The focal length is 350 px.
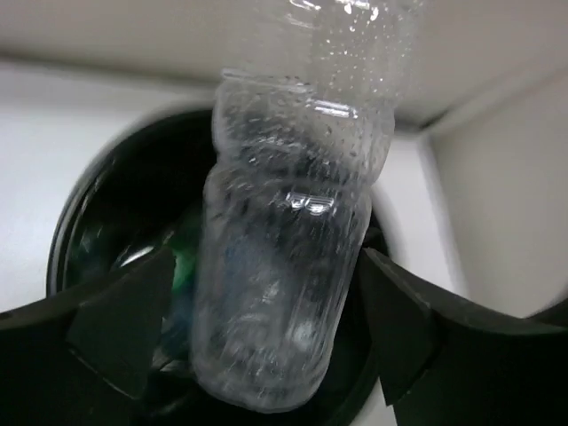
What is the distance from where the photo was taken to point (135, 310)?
0.112m

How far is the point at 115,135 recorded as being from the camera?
447 millimetres

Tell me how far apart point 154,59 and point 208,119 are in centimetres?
33.0

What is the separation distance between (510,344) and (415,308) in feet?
0.119

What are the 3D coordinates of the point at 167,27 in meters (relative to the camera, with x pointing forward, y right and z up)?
(0.428, -0.136, 0.234)

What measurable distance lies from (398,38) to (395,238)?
31.5 cm

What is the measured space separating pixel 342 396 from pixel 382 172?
461 mm

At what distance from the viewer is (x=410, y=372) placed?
0.091 metres

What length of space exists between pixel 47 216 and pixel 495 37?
66.1cm

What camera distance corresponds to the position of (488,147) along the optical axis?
27.94 inches

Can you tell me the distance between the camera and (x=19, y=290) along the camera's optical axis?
369 mm

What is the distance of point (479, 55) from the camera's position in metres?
0.559

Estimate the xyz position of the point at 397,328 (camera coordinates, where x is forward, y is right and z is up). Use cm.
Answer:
(10.2, 3.5, -3.3)

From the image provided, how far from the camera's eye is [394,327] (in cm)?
10.4

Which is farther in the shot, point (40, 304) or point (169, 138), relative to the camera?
point (169, 138)

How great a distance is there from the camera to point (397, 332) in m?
0.102

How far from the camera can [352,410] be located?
0.232 m

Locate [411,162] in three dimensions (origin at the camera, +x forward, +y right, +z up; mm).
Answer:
(667, 257, 103)

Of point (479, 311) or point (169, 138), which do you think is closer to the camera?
point (479, 311)

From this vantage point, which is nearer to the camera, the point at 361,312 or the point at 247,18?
the point at 361,312

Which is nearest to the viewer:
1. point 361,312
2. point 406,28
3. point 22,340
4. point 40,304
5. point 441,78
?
point 22,340

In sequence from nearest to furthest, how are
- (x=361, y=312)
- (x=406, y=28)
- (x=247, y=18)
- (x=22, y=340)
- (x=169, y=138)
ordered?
(x=22, y=340) → (x=169, y=138) → (x=361, y=312) → (x=247, y=18) → (x=406, y=28)

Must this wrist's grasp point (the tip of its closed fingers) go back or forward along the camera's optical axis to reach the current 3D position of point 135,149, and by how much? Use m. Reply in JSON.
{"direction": "forward", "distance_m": 0.046}

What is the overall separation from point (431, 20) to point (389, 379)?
0.508 meters

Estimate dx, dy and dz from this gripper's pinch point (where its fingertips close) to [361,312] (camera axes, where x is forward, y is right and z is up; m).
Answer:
(0.128, 0.073, -0.060)

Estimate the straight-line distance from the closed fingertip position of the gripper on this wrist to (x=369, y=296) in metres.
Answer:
0.046

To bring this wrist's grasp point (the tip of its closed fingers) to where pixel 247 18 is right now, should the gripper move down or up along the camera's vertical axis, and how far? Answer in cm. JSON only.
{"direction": "up", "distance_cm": 26.2}
